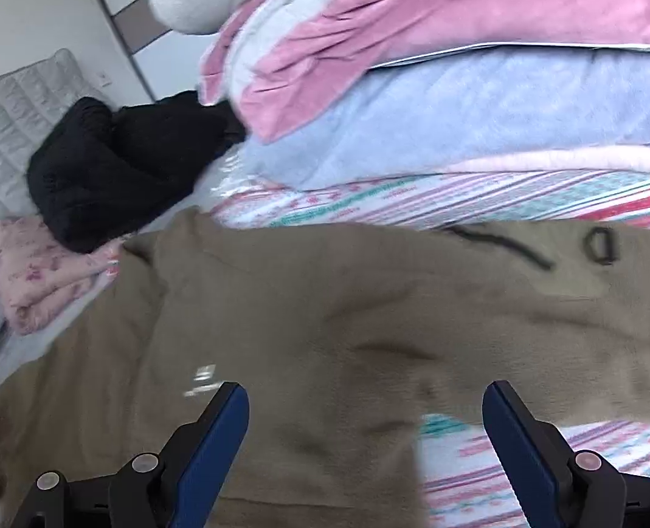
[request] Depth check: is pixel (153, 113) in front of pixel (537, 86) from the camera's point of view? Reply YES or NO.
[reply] NO.
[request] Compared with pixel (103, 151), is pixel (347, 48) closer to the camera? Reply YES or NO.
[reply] YES.
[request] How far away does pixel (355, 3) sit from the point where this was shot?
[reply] Pixel (355, 3) has a depth from the camera of 12 in.
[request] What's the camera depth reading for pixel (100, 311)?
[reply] The distance from the camera to pixel (100, 311) is 20 in.
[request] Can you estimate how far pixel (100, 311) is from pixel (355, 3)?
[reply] The distance separating pixel (355, 3) and pixel (100, 311) is roughly 21 in.
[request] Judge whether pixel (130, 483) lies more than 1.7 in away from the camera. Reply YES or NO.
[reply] YES.
